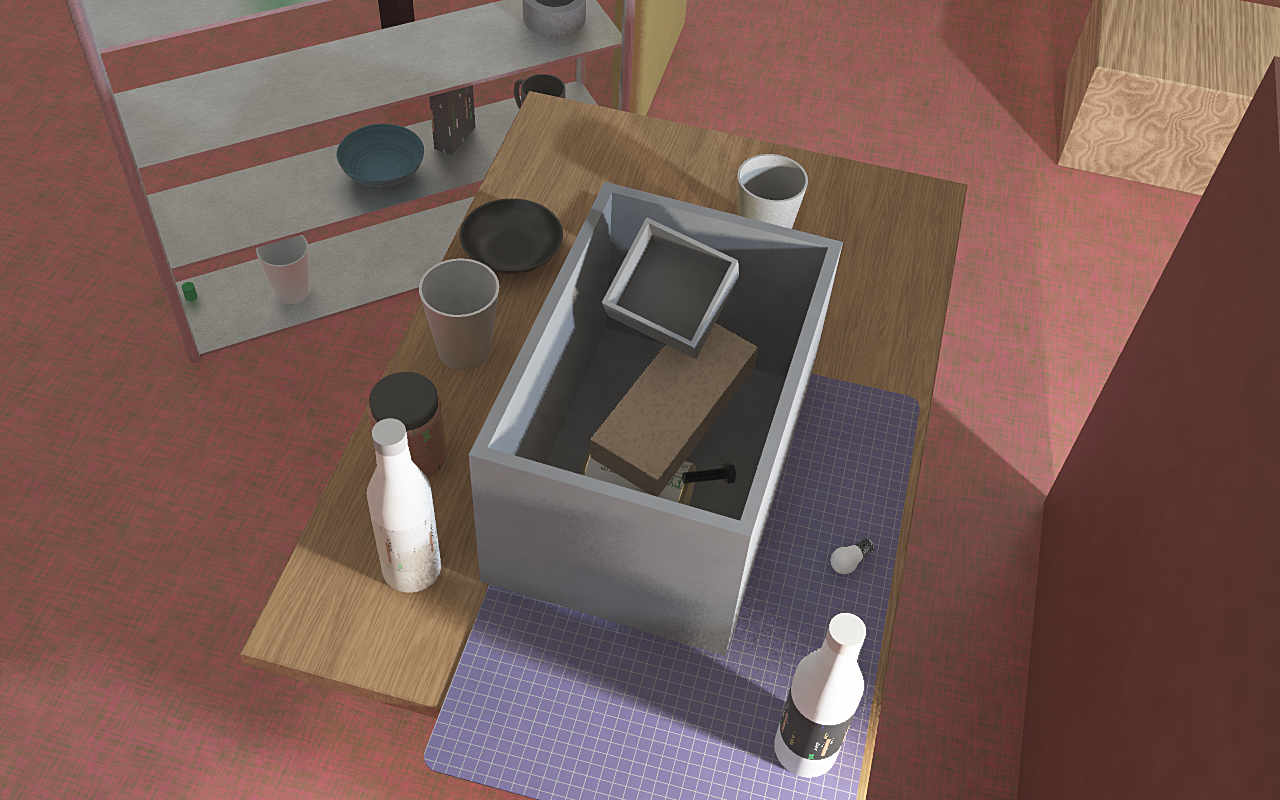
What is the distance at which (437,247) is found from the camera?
252.6 cm

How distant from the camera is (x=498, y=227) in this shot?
65.06 inches

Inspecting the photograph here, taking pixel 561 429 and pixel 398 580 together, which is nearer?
pixel 398 580

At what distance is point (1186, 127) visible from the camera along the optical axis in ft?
8.593

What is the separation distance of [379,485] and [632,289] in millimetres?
345

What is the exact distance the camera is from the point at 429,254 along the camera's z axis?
2.514 meters

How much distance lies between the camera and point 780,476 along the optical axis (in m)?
1.437

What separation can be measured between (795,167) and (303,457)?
1.046 meters

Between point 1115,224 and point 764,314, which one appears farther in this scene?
point 1115,224

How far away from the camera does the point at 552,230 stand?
1638 mm

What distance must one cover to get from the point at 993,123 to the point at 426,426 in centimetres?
189.8

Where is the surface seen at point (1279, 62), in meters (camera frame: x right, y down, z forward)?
(0.733, -0.387, 1.508)

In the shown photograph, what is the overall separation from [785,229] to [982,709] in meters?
0.969

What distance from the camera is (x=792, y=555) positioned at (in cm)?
137.8

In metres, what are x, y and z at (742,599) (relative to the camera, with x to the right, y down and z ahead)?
(0.104, 0.202, 1.330)

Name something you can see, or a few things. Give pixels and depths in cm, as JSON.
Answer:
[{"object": "box", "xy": [671, 409], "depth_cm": 133.1}, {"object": "bulb", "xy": [851, 556], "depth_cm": 135.0}]

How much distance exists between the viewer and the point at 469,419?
4.828ft

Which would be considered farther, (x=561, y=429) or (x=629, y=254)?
(x=561, y=429)
